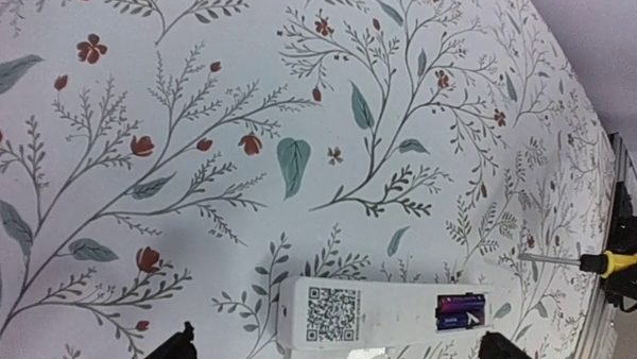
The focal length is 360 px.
### In the approach direction, what's the distance between the fingertips and the purple-blue cylindrical battery @ x=472, y=302? Roughly is fine.
around 9 cm

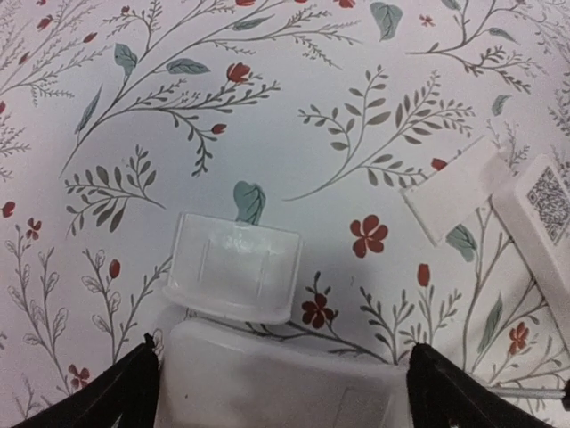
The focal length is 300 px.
### In the approach direction, what's the distance between the fingertips and the little white plastic battery lid @ x=234, y=269? Roughly is fine.
around 3 cm

